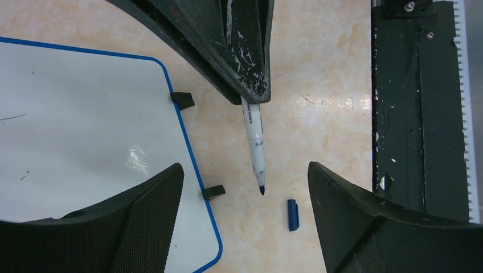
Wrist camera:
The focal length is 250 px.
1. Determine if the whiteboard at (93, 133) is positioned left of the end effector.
yes
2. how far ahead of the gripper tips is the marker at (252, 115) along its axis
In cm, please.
1.6 cm
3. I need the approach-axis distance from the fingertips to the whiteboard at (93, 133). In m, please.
0.094 m
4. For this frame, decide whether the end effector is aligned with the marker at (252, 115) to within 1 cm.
no
